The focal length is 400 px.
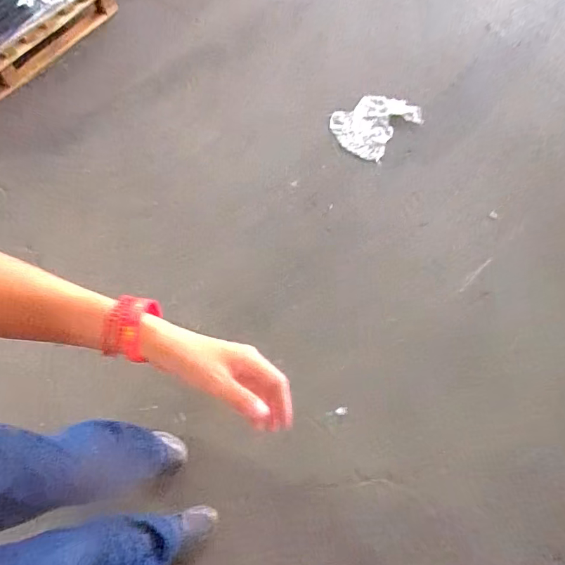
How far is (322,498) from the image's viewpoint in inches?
42.77

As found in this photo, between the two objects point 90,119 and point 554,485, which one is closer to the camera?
point 554,485

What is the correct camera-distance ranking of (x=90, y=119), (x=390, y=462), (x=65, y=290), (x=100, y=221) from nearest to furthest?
1. (x=65, y=290)
2. (x=390, y=462)
3. (x=100, y=221)
4. (x=90, y=119)

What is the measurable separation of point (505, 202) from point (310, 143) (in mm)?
762

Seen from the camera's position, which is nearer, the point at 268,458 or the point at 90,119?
the point at 268,458

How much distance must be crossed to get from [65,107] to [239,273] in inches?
43.00

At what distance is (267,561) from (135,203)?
3.931 feet

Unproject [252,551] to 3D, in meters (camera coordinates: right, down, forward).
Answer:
(-0.077, 0.692, 1.034)

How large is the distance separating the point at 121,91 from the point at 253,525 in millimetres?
1667

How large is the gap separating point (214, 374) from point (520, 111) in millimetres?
1907

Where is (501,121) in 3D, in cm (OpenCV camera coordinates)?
(91.7, -67.2, 168.8)

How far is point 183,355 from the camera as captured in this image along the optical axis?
328 mm

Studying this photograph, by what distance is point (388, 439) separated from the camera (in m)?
1.124

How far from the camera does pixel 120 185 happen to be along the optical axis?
1488 millimetres

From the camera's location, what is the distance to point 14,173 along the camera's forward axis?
4.975ft

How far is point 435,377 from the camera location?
1.201 meters

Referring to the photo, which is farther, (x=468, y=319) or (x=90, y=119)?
(x=90, y=119)

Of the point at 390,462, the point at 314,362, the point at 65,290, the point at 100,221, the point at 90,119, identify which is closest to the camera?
the point at 65,290

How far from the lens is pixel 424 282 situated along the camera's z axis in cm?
135.1

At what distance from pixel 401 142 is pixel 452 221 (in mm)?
356

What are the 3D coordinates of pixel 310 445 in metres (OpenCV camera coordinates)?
(0.078, 0.456, 1.129)

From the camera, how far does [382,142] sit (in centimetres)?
152.8

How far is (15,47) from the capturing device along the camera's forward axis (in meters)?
1.600
